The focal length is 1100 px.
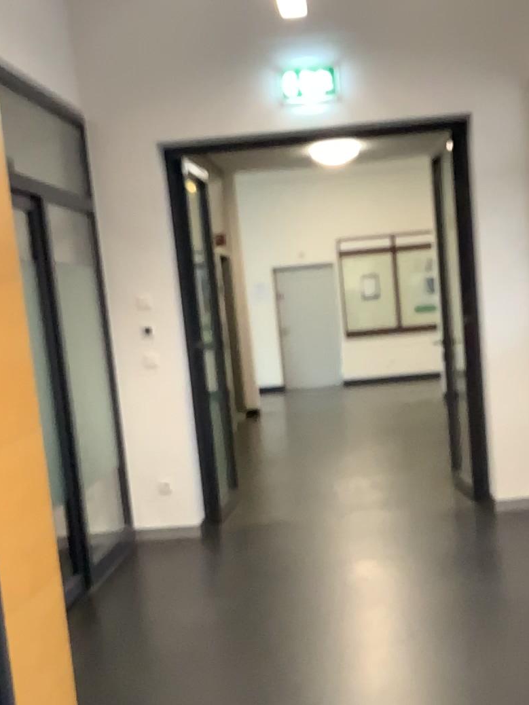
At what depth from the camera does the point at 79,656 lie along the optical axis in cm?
463

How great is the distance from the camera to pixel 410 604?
4.86m

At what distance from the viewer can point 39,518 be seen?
3.61 metres

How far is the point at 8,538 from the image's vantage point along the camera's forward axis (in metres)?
3.35
